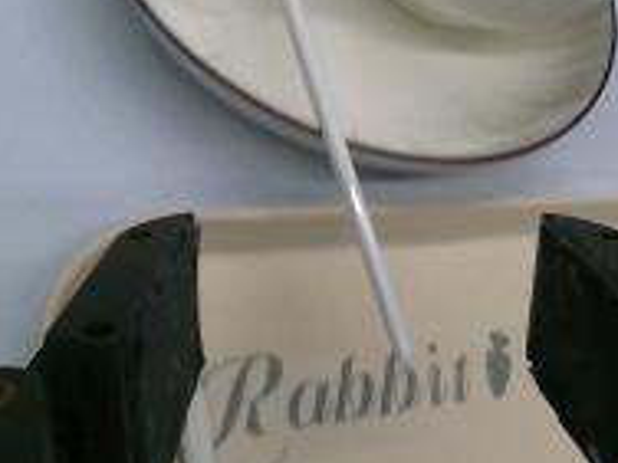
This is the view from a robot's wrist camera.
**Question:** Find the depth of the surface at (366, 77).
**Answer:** Maybe 23.8 cm.

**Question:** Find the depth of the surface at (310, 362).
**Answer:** Maybe 18.8 cm.

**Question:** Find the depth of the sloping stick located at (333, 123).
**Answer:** Maybe 18.6 cm.

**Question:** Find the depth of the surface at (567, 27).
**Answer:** Maybe 26.0 cm.

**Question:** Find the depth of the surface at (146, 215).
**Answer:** Maybe 19.7 cm.

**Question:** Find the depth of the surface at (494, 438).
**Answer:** Maybe 19.5 cm.

